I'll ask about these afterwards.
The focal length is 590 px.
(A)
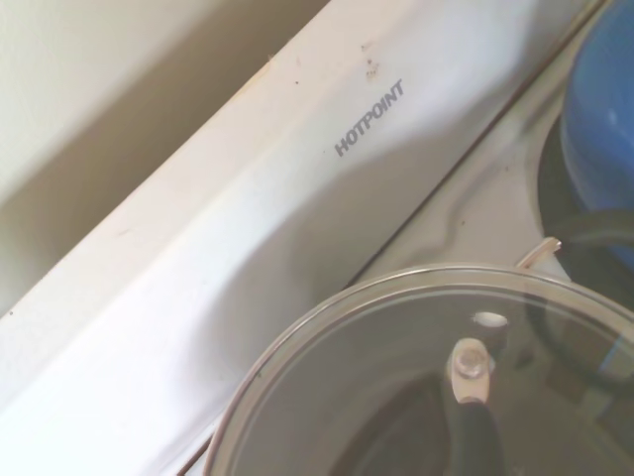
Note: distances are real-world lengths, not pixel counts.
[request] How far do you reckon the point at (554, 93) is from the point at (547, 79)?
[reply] About 1.0 centimeters.
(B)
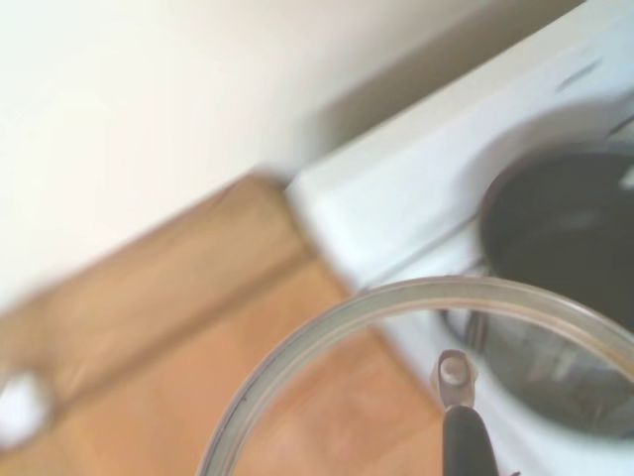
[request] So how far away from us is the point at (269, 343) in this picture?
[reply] About 47.5 centimeters.
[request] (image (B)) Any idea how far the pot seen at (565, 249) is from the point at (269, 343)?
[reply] About 25.3 centimeters.
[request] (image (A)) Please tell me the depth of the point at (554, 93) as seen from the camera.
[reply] About 33.1 centimeters.
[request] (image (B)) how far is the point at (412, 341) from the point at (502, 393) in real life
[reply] About 7.3 centimeters.
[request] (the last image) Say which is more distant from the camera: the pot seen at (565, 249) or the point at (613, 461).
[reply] The pot seen at (565, 249).
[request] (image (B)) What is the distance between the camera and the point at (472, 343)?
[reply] About 44.7 centimeters.
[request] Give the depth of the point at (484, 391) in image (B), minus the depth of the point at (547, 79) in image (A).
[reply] 9.6 centimeters.
